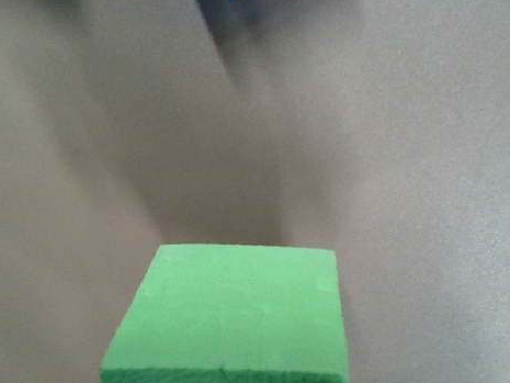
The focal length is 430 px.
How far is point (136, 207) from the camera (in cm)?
22.5
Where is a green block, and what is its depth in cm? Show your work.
Location: (225, 368)
Opposite edges: (103, 360), (347, 360)
Apparent span = 347 - 103 = 244 px
True span ≈ 5.9 cm
Distance from the camera = focal length · true span / apparent span = 430 · 5.9 / 244 = 10.4 cm
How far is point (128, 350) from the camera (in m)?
0.104
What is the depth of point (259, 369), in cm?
9.9
